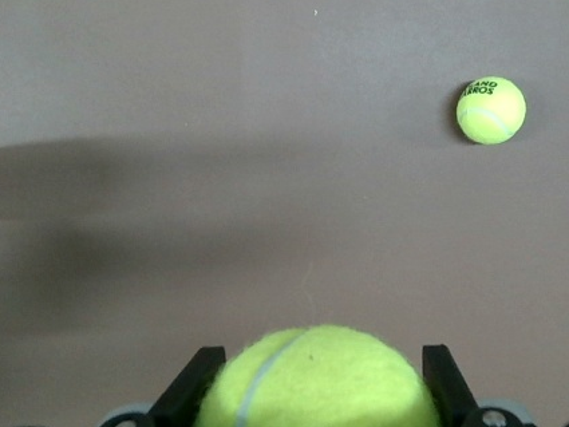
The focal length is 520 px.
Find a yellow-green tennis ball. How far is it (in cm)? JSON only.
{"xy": [320, 408], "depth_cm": 10.2}
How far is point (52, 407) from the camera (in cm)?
57.9
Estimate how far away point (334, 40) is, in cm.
53.6
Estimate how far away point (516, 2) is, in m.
0.54
